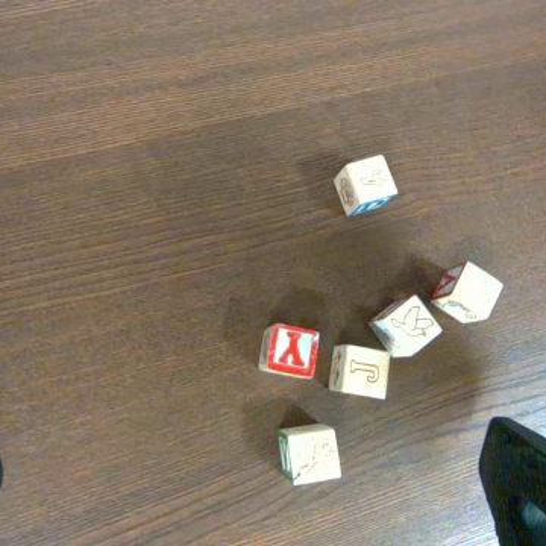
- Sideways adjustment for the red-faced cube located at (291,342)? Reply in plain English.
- It's 3.0cm to the right.
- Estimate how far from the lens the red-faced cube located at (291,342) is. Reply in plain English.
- The depth is 31.3cm.
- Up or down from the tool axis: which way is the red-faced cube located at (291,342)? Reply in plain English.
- It's down in the gripper's frame.
